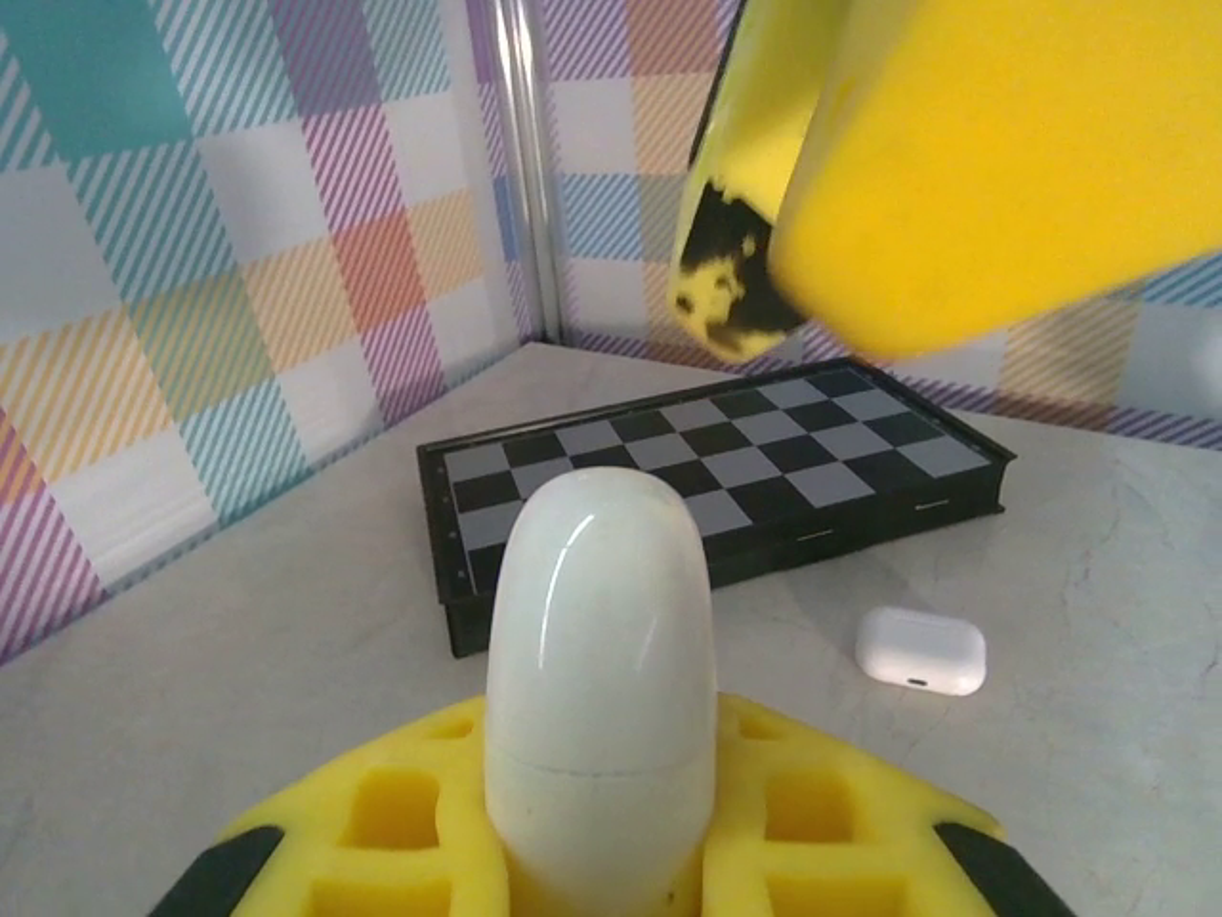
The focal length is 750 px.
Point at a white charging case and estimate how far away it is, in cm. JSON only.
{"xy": [923, 650], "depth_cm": 36.1}
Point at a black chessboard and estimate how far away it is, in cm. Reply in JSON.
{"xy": [812, 463], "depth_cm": 47.5}
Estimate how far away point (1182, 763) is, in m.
0.317
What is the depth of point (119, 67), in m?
0.459
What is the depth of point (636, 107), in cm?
71.2
